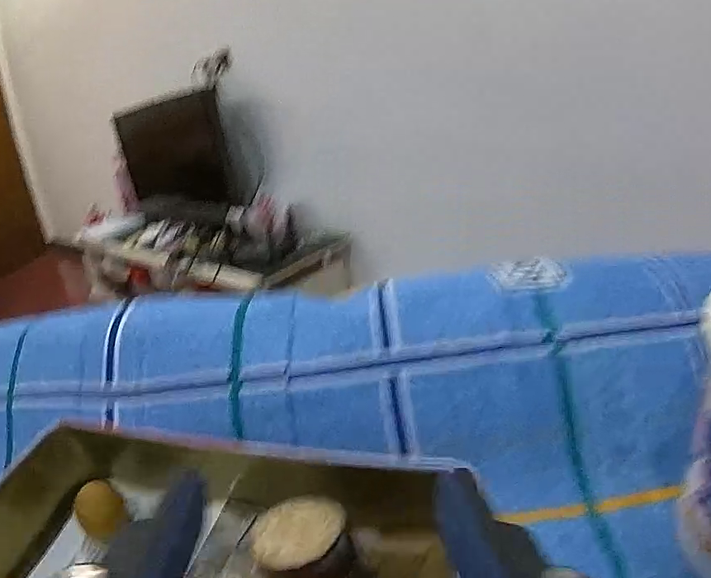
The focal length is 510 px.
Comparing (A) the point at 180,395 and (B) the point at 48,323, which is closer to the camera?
(A) the point at 180,395

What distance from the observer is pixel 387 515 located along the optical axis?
0.18 meters

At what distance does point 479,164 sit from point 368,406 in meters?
1.09

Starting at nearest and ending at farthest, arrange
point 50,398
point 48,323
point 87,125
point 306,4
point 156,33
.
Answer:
point 50,398
point 48,323
point 306,4
point 156,33
point 87,125

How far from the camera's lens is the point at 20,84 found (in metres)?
3.21

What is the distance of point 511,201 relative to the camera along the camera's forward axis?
1.20 meters

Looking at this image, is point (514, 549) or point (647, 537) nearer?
point (514, 549)

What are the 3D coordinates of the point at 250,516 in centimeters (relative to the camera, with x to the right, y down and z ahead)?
(-4.6, 10.0, 20.5)

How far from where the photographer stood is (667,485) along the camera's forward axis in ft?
0.61

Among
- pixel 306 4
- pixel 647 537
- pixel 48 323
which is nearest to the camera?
pixel 647 537

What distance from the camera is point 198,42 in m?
1.69

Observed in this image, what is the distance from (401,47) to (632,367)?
119.2 cm

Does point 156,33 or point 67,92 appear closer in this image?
point 156,33

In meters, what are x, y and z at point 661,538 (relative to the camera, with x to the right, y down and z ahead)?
(0.130, 0.098, 0.163)

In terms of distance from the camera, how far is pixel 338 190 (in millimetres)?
1550

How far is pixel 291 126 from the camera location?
1570mm

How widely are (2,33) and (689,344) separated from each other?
4.86m

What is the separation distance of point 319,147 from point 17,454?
1398mm

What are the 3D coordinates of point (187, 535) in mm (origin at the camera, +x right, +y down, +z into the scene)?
(-33, 48, 87)

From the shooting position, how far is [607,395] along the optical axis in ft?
0.69

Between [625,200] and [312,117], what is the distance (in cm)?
93.6

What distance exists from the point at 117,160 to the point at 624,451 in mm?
2567

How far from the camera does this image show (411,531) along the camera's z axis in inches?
7.26
